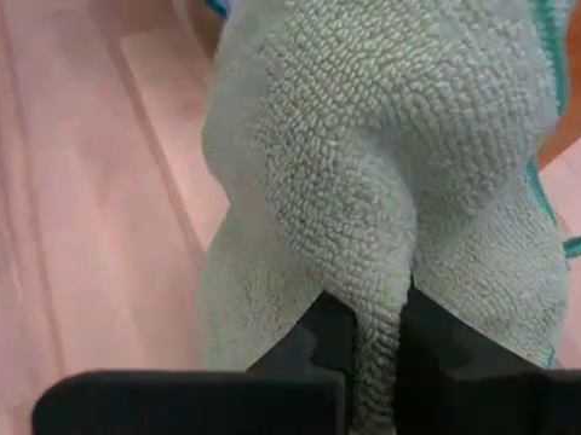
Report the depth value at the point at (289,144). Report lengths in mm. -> 84 mm
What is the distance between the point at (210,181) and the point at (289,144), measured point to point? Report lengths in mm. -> 161 mm
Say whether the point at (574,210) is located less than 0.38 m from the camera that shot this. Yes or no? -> Yes
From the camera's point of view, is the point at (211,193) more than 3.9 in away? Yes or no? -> Yes
